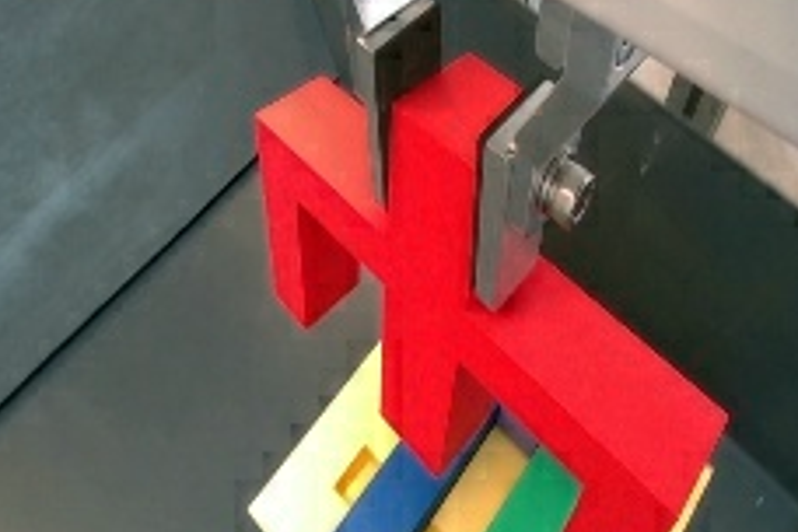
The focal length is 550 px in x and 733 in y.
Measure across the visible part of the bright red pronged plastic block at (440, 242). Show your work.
True size ≈ 15.3 cm
Edges: (306, 87), (678, 515)
Size in pixels = √((678 - 306)² + (515 - 87)²) = 567 px
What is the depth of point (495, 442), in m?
0.391
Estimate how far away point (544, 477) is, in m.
0.353
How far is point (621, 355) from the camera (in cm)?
14.2
